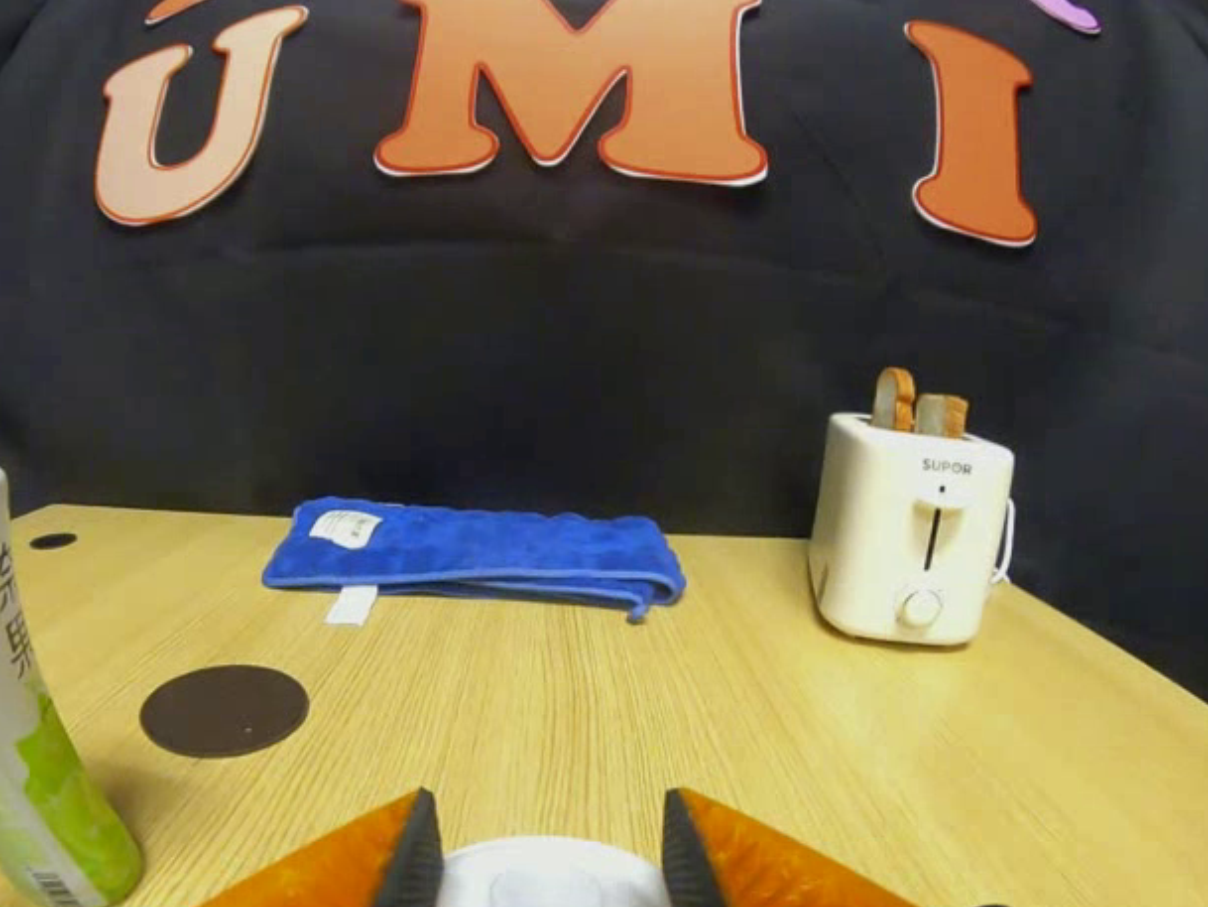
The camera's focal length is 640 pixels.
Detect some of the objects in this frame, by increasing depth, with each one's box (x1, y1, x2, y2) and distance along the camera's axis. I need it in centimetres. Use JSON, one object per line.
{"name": "white toaster", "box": [807, 413, 1014, 645], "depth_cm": 41.1}
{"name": "bread slice", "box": [871, 367, 916, 431], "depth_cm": 49.1}
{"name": "orange letter", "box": [95, 6, 307, 226], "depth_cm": 52.9}
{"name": "blue towel", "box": [262, 498, 684, 621], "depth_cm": 54.2}

